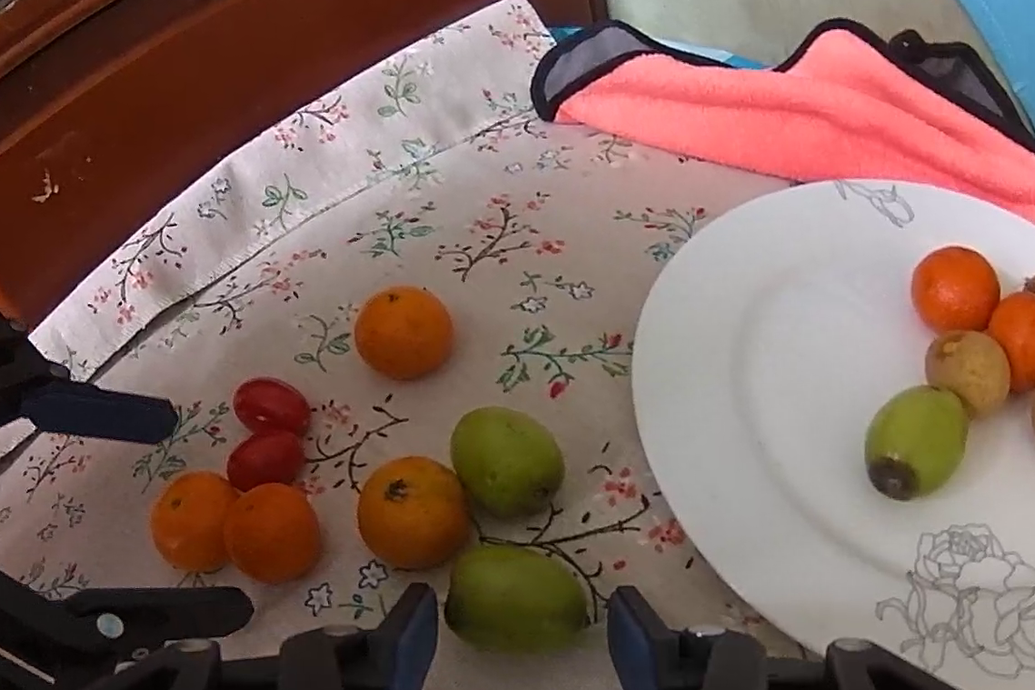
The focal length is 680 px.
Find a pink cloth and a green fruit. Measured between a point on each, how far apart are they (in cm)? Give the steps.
Pink cloth: at (843, 115), depth ≈ 24.4 cm
Green fruit: at (505, 455), depth ≈ 18.1 cm
Difference in the image plane ≈ 20.5 cm
Depth difference = 24.4 − 18.1 = 6.3 cm
Straight-line distance = √(difference in the image plane² + depth difference²) = √(20.5² + 6.3²) = 21.4 cm
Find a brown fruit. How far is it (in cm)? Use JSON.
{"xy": [964, 361], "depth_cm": 16.1}
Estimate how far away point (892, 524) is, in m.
0.164
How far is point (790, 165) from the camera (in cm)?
26.2
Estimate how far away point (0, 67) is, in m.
0.202
